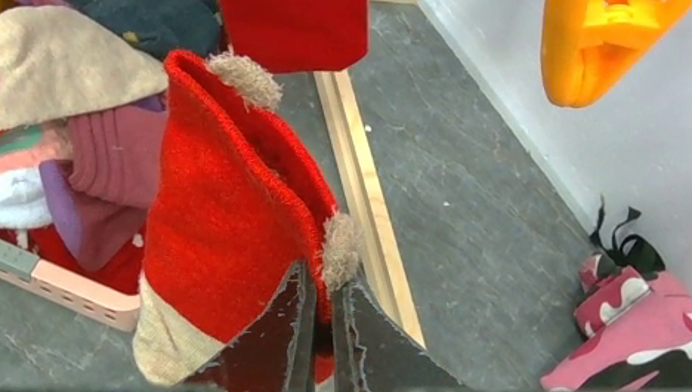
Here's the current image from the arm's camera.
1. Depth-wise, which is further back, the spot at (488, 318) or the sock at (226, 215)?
spot at (488, 318)
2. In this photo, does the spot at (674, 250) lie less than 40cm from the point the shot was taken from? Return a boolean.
False
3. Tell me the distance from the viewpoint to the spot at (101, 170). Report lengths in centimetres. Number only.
38.2
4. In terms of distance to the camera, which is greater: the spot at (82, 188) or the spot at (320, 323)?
spot at (82, 188)
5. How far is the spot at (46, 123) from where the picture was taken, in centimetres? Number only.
38.8
